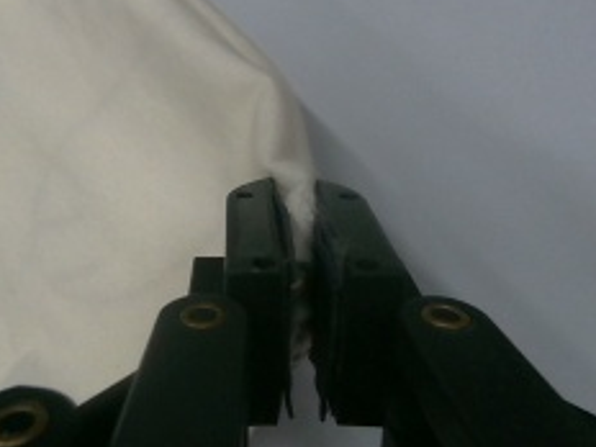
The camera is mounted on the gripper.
1. What's the range from the camera to the point at (258, 247)?
Maybe 0.082 m.
2. is the point at (281, 278) nearer to camera compared to the point at (473, 73)
yes
3. what is distance of the point at (373, 21) to the camera
Somewhere near 0.179 m.
4. Answer this for the image: the point at (558, 381) closer to the camera than the point at (368, 34)?
yes
5. Let me check the distance from the point at (473, 73) to the point at (281, 278).
approx 0.120 m
6. how far away is the point at (450, 199) from the camera in this shot
About 0.153 m.
